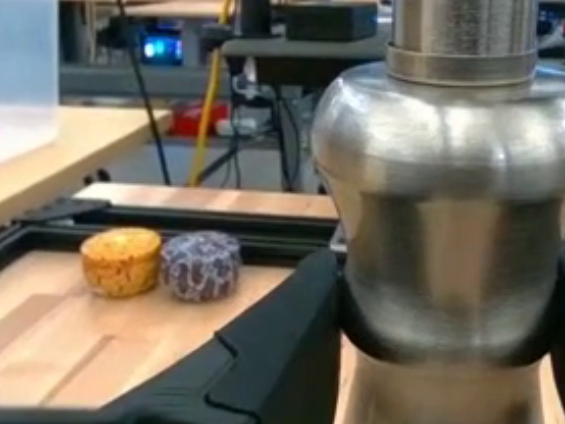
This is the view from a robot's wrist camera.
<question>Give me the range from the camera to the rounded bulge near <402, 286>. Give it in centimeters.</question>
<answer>Around 8.8 centimetres.</answer>
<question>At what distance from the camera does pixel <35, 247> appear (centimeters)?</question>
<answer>66.4 centimetres from the camera.</answer>
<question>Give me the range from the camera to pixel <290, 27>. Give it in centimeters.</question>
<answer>Roughly 101.5 centimetres.</answer>
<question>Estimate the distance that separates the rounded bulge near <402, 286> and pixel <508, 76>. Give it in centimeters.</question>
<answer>About 3.1 centimetres.</answer>
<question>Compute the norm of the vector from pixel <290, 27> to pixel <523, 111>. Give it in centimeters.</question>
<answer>About 97.5 centimetres.</answer>
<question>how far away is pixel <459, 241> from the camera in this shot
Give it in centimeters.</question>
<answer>Somewhere near 8.1 centimetres.</answer>
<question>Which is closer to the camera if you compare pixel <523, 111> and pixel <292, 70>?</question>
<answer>Pixel <523, 111> sits closer.</answer>
